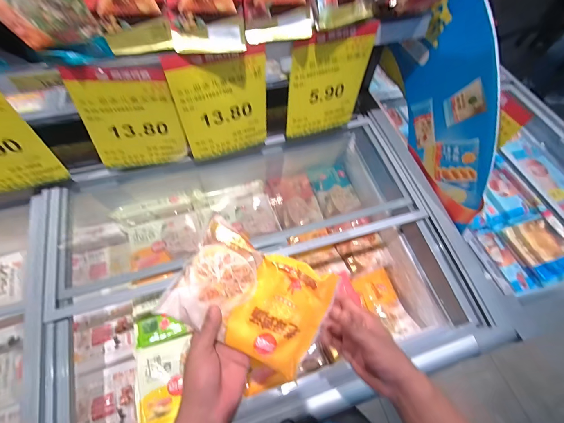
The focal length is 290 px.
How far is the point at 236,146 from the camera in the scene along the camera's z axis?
0.796m

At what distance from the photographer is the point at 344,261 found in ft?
3.122

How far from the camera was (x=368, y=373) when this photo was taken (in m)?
0.399

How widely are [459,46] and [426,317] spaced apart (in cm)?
71.8

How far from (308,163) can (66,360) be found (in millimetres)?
884

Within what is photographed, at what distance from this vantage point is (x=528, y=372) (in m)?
1.435

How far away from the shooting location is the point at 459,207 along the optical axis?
2.421 feet

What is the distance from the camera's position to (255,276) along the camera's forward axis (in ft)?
1.317

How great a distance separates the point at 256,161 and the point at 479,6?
66.7cm

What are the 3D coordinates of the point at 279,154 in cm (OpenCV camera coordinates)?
(-0.9, -19.2, 96.9)

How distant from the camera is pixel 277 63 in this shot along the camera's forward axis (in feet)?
3.081

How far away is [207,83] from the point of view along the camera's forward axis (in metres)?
0.620

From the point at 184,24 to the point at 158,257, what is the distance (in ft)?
2.224

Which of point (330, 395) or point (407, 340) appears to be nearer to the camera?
point (330, 395)

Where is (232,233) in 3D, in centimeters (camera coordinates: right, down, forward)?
(-7.1, 3.1, 41.1)

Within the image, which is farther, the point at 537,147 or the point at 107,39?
the point at 537,147

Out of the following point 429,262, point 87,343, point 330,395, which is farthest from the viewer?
point 87,343

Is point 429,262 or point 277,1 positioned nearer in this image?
point 277,1

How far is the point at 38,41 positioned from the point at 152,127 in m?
0.246

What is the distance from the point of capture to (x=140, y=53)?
547 millimetres

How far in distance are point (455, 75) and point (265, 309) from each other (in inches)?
27.31

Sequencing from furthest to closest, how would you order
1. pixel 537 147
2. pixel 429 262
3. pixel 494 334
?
1. pixel 537 147
2. pixel 429 262
3. pixel 494 334

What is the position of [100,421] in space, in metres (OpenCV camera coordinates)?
(-0.479, 0.554, 0.760)
